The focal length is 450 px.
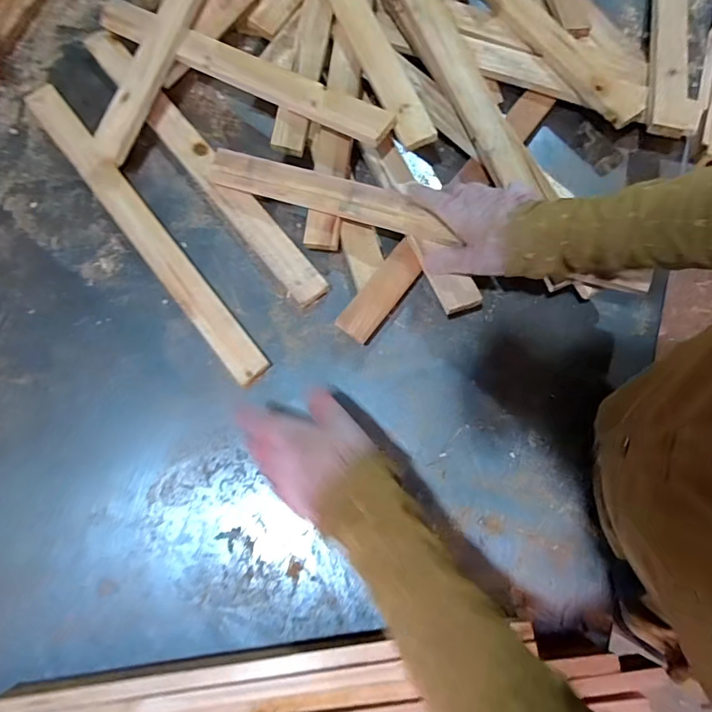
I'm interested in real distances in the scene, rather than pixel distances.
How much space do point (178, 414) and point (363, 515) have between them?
0.877 feet

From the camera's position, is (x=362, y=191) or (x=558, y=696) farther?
(x=362, y=191)

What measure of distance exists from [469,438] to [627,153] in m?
0.434

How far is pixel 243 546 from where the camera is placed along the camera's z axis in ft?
1.539

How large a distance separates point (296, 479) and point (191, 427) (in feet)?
0.627

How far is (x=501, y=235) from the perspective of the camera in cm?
43.8

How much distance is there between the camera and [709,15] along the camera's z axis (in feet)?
2.110

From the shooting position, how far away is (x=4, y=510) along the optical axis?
46.6cm

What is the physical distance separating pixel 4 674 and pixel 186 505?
21.1 centimetres

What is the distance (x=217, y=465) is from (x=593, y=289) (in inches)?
17.95

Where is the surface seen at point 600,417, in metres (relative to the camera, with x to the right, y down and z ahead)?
(0.201, 0.051, 0.370)

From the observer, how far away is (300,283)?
1.740 feet

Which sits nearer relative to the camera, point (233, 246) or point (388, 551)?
point (388, 551)

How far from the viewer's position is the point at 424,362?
0.519 meters

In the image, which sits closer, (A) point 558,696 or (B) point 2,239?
(A) point 558,696

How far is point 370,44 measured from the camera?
556mm

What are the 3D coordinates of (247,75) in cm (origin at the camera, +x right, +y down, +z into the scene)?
(-13.1, -33.9, 54.6)

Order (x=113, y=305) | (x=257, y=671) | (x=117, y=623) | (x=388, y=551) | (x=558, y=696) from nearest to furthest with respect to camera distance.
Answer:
(x=558, y=696), (x=388, y=551), (x=257, y=671), (x=117, y=623), (x=113, y=305)

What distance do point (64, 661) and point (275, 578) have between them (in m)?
0.206

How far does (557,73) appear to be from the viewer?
1.884 ft

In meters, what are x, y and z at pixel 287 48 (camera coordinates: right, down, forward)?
(-0.089, -0.398, 0.585)

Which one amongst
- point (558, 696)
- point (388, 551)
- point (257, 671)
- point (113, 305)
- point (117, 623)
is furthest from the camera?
point (113, 305)

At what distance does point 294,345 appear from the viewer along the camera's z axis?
0.524m
